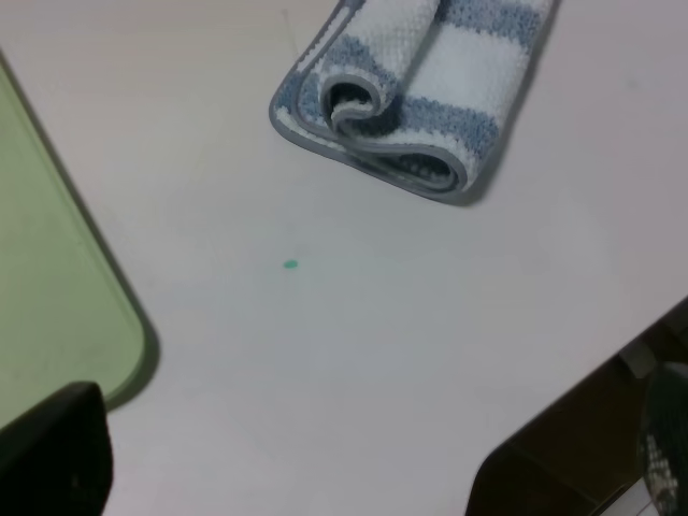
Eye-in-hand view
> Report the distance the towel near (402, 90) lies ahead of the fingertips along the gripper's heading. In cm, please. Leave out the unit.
37
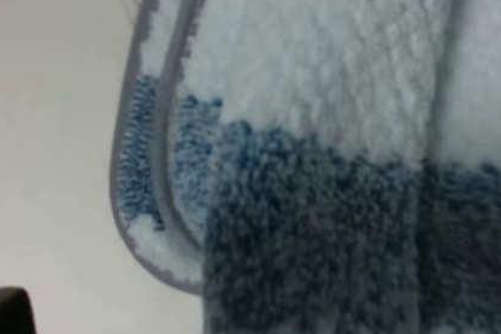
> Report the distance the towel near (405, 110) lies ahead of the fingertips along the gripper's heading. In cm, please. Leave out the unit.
7
